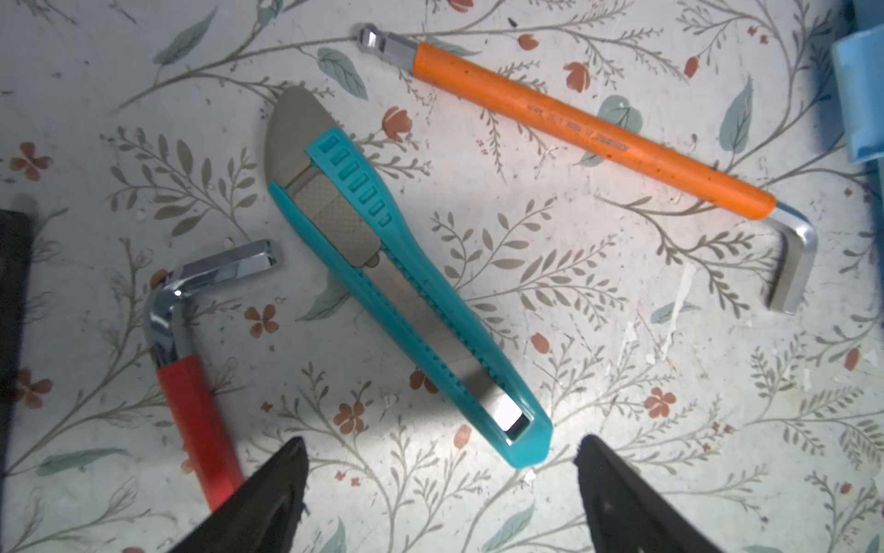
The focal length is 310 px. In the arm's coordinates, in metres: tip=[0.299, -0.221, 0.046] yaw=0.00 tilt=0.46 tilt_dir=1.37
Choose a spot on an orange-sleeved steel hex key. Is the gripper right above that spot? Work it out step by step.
Orange-sleeved steel hex key: pixel (434, 66)
Going straight down, the gripper lands at: (431, 406)
Offset right in the picture ≈ 0.000 m
Offset up in the picture ≈ 0.123 m
Picture right, in the arm's axes = (cos(yaw), sin(yaw)) = (cos(0.00), sin(0.00)) = (1.000, 0.000)
Picture up, in the arm's axes = (-sin(yaw), cos(yaw)) = (0.000, 1.000)
Move = offset right · picture right + offset up · picture up = 0.000 · (1.000, 0.000) + 0.123 · (0.000, 1.000) = (0.000, 0.123) m
Target = tip + move = (0.299, -0.221) + (0.000, 0.123) = (0.299, -0.098) m
Length of the move = √(0.000² + 0.123²) = 0.123 m
Lined up (within 0.02 m)? 0.123 ≥ 0.02, so no
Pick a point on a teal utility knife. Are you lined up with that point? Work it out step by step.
Teal utility knife: pixel (329, 192)
Going straight down, the gripper lands at: (431, 406)
Offset right in the picture ≈ -0.036 m
Offset up in the picture ≈ 0.078 m
Picture right, in the arm's axes = (cos(yaw), sin(yaw)) = (cos(0.00), sin(0.00)) = (1.000, 0.000)
Picture up, in the arm's axes = (-sin(yaw), cos(yaw)) = (0.000, 1.000)
Move = offset right · picture right + offset up · picture up = -0.036 · (1.000, 0.000) + 0.078 · (0.000, 1.000) = (-0.036, 0.078) m
Target = tip + move = (0.299, -0.221) + (-0.036, 0.078) = (0.263, -0.143) m
Length of the move = √((-0.036)² + 0.078²) = 0.086 m
Lined up (within 0.02 m)? 0.086 ≥ 0.02, so no
